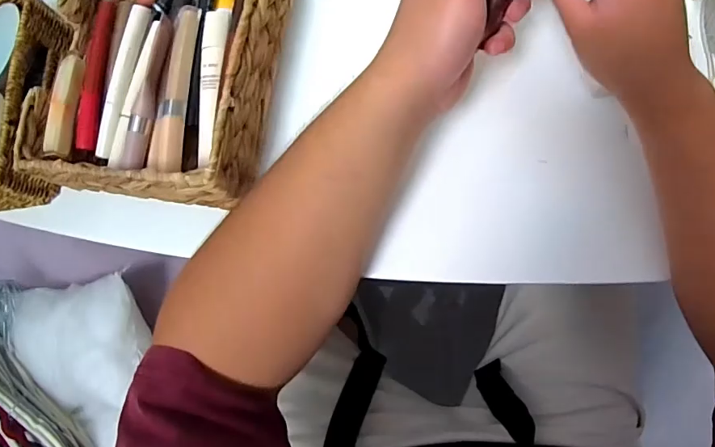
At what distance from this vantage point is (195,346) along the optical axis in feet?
0.89

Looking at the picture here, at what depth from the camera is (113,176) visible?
28.9 cm

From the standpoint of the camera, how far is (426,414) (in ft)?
1.56

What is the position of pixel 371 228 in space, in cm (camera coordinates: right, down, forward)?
(0.8, 0.3, 28.9)

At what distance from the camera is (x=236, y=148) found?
303 mm

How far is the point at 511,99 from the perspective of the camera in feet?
1.05

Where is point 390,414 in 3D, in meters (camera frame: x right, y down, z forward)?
(0.023, 0.193, 0.478)

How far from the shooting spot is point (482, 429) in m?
0.44

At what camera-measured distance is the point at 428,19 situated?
0.23 metres

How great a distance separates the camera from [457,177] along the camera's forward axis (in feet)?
1.09

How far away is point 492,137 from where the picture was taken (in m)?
0.33

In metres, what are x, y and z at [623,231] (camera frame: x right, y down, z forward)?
(0.181, 0.009, 0.308)
